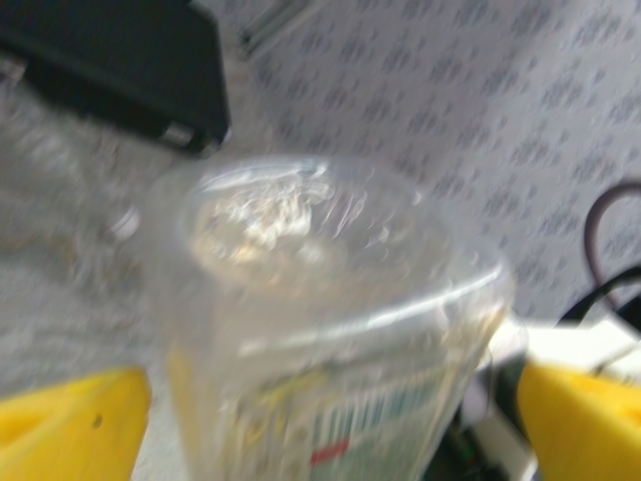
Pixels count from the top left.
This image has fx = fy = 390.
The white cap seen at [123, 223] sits 0.38 m from the camera.
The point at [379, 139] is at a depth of 0.70 m.
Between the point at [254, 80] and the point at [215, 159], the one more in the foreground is the point at [215, 159].
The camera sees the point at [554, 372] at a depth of 0.08 m.
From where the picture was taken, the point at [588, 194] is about 0.56 m away.
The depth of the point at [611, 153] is 0.54 m.
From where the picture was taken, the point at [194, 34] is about 0.50 m away.
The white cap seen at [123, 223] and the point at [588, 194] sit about 0.60 m from each other.
